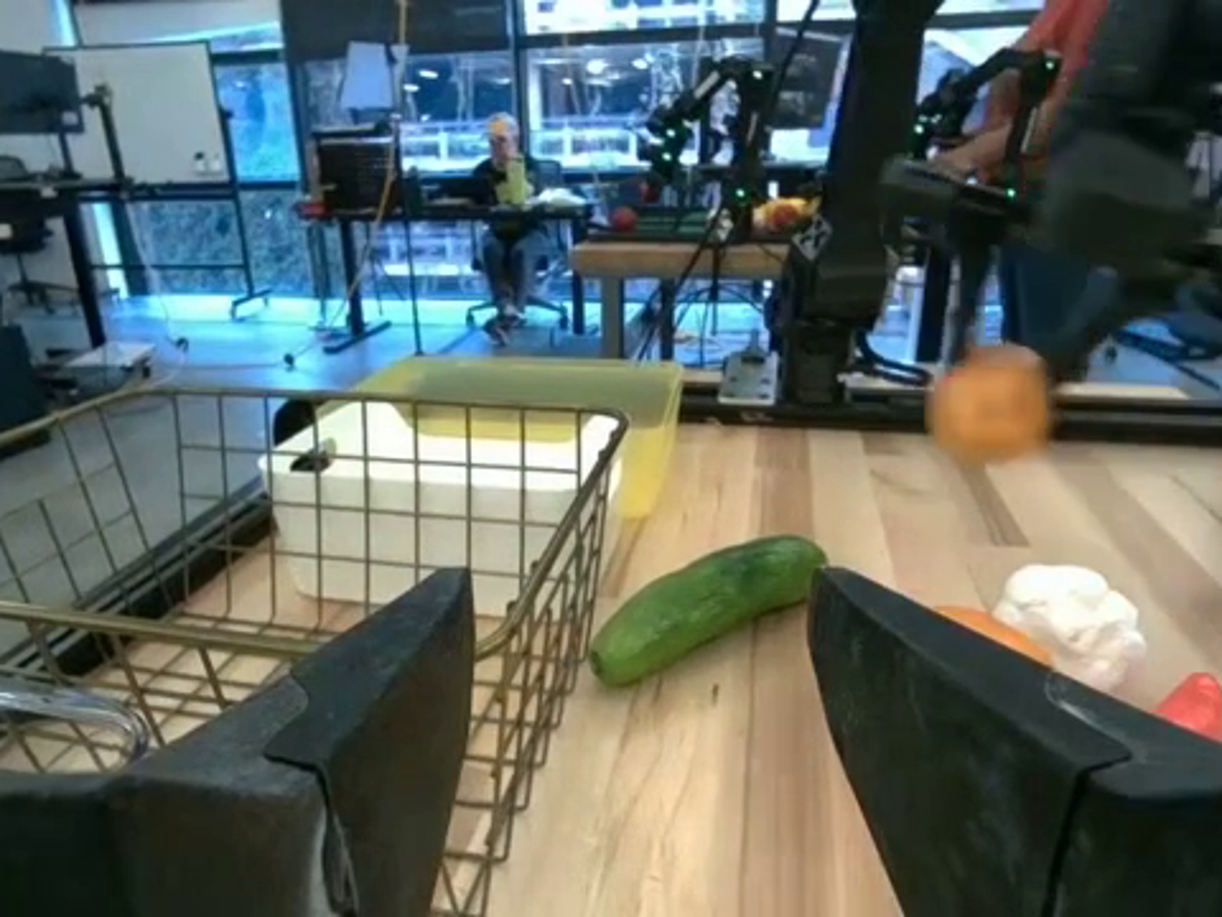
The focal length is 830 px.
- How wide must the gripper open to fit around the green cucumber? Report lengths in cm. Roughly is fine. Tell me briefly.
- About 4 cm.
